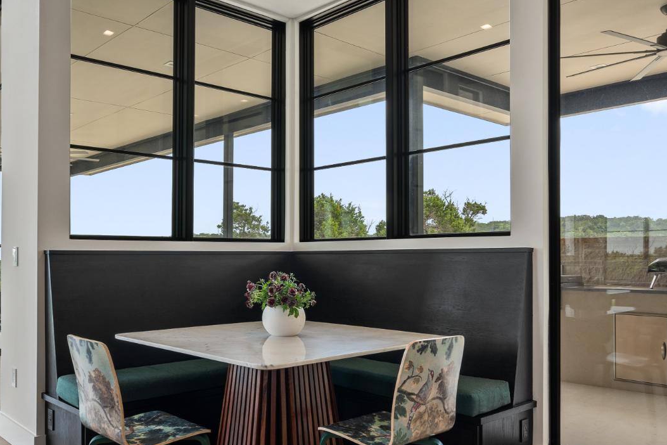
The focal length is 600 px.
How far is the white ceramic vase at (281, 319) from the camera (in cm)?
285.9
